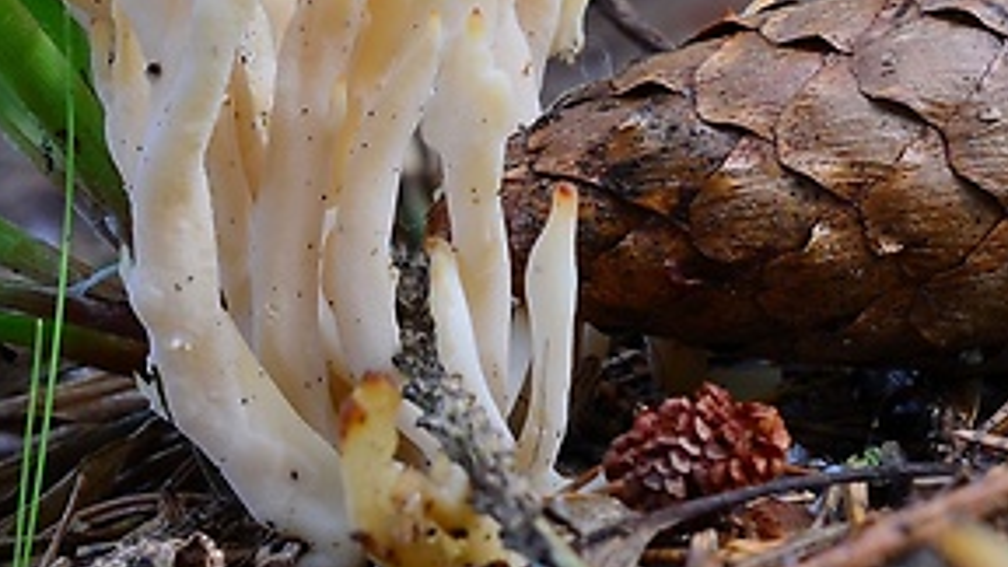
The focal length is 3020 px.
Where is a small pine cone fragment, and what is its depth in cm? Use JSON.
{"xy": [698, 449], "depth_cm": 22.5}
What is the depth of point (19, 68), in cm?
24.6
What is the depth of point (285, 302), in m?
0.230
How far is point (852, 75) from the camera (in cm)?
23.8
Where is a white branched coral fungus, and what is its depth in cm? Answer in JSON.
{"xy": [323, 78], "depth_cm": 22.7}
